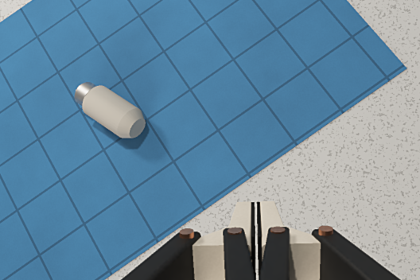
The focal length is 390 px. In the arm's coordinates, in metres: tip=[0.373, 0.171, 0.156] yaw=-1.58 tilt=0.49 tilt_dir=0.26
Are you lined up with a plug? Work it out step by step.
Plug: pixel (110, 110)
Where the gripper would land: (278, 232)
Offset right in the picture ≈ -0.112 m
Offset up in the picture ≈ 0.085 m
Picture right, in the arm's axes = (cos(yaw), sin(yaw)) = (cos(-1.58), sin(-1.58)) = (-0.009, -1.000)
Picture up, in the arm's axes = (-sin(yaw), cos(yaw)) = (1.000, -0.009)
Move = offset right × picture right + offset up × picture up = -0.112 × (-0.009, -1.000) + 0.085 × (1.000, -0.009) = (0.086, 0.111) m
Goal = tip + move = (0.373, 0.171) + (0.086, 0.111) = (0.459, 0.282) m
Length of the move = √(0.086² + 0.111²) = 0.140 m
Lined up (within 0.02 m)? 0.140 ≥ 0.02, so no
